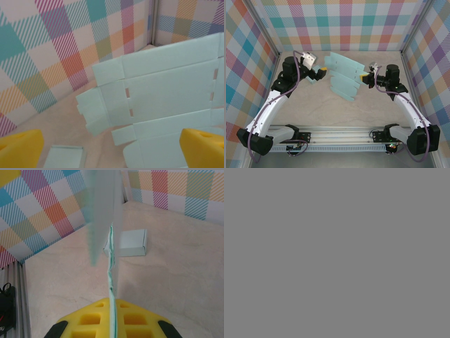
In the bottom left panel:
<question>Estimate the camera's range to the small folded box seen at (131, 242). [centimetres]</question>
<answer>49.1</answer>
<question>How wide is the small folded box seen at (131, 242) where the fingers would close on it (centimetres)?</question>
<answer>9.6</answer>
